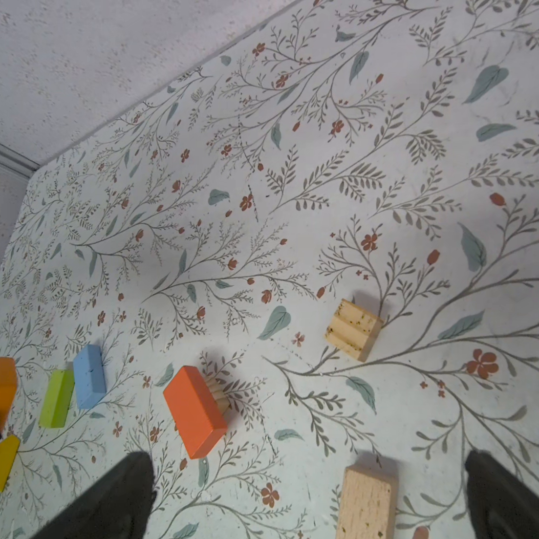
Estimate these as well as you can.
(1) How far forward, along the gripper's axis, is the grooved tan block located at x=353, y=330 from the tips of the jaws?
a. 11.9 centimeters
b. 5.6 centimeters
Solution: a
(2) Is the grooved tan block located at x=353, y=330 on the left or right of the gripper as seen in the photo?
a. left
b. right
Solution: b
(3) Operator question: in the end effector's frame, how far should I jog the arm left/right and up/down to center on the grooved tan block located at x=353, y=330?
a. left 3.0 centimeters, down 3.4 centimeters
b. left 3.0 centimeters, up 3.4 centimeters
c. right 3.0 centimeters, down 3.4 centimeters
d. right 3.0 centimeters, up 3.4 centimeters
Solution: c
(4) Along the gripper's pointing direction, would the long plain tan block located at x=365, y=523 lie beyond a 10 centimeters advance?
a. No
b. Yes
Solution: a
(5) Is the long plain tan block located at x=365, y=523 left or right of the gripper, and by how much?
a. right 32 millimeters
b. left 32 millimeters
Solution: a
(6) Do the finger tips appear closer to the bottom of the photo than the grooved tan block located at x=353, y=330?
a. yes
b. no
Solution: a
